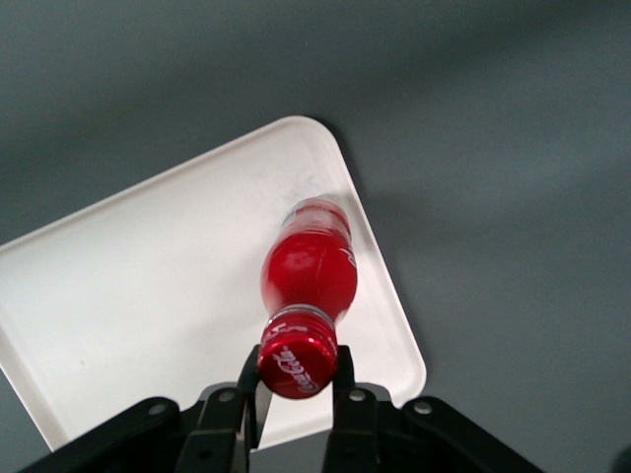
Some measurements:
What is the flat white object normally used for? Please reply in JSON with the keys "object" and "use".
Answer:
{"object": "tray", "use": "holding or carrying items"}
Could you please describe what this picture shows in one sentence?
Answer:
A black robotic gripper is at the cap end of a red bottle, above a white tray with rounded corners on a plain grey surface.
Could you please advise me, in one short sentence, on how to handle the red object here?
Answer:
Please grip it gently but firmly, as its smooth, rounded surface could slip.
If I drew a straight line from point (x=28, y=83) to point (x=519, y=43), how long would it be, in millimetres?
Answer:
I get 380 millimeters.
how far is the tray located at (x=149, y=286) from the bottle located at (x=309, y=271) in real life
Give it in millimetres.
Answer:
Best guess: 215 millimeters.
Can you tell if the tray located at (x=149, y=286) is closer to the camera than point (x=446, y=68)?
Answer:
No
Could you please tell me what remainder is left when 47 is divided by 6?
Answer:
The remainder is 5.
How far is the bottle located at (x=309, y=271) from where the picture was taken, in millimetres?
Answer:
About 177 millimeters from the camera.
